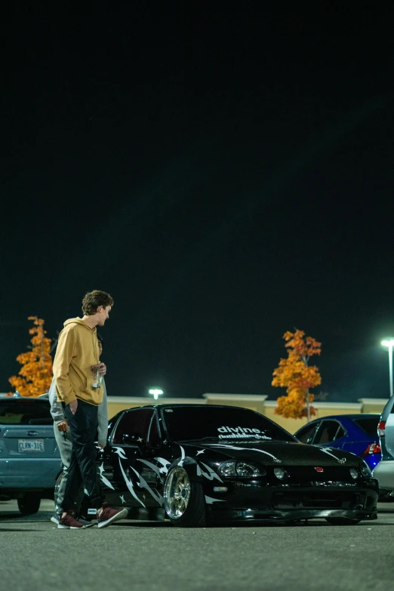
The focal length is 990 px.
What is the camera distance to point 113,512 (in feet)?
27.6

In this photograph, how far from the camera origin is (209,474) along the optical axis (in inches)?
346

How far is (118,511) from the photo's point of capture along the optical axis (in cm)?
839

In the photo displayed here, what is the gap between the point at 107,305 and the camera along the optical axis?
9.10 meters

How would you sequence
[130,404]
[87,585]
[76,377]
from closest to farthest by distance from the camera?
[87,585], [76,377], [130,404]

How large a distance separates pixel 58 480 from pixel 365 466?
12.0 ft

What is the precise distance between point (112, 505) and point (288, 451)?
2064mm

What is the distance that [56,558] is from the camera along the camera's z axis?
19.5 ft

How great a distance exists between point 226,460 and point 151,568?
345cm

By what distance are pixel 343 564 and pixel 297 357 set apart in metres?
42.8

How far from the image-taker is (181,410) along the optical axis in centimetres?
1034

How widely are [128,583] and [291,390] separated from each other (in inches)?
1680

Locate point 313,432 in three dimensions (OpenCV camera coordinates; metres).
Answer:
(1.77, 2.09, 15.06)

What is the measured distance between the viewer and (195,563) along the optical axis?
567 cm

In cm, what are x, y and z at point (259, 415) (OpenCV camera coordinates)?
(68, 131, 1080)

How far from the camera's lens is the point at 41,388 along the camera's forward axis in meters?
44.8

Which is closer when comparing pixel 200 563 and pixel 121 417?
pixel 200 563

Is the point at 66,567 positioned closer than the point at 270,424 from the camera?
Yes

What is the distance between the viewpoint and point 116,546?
6703 millimetres

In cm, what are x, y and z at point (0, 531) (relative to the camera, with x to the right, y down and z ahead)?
(-167, 200, 840)

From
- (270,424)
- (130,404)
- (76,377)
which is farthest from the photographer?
(130,404)

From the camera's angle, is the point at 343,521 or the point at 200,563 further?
the point at 343,521

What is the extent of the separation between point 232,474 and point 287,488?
0.50 meters
